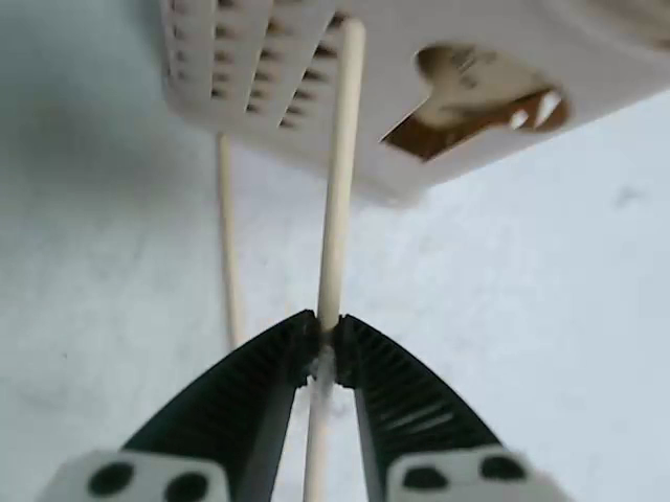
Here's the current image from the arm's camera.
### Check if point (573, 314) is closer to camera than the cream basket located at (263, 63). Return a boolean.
False

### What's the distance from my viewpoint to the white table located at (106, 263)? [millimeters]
224 millimeters.

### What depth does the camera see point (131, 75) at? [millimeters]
235 millimeters.

